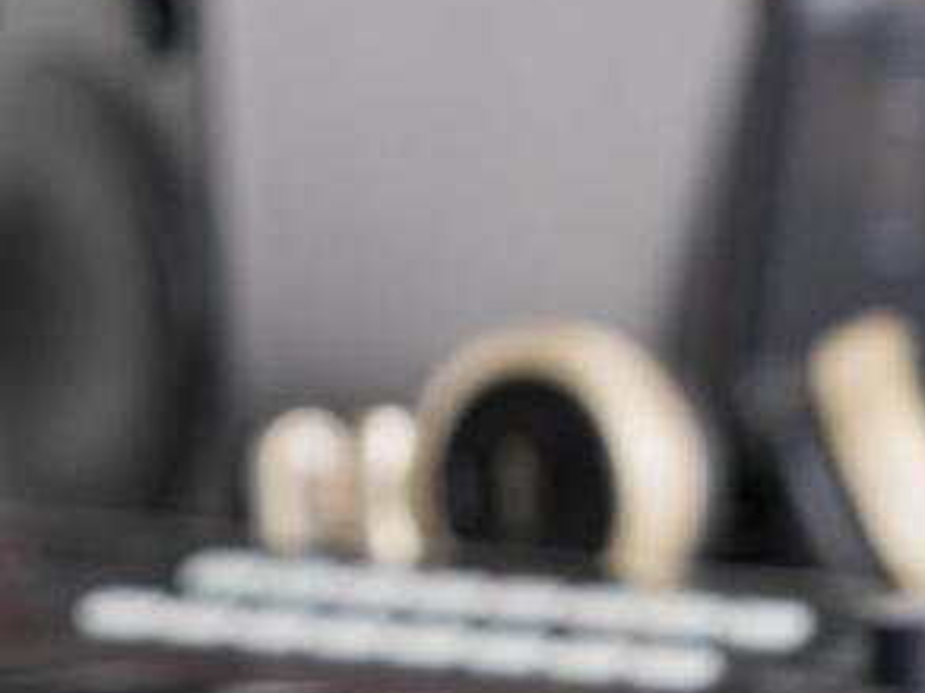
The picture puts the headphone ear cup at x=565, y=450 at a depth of 100.2 cm.
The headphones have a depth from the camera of 99.6 cm.
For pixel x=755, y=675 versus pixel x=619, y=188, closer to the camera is pixel x=755, y=675.
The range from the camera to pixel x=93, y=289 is 111.6 cm.
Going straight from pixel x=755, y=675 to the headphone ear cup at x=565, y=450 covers 22.6 cm.
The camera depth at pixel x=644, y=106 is 120.9 cm.
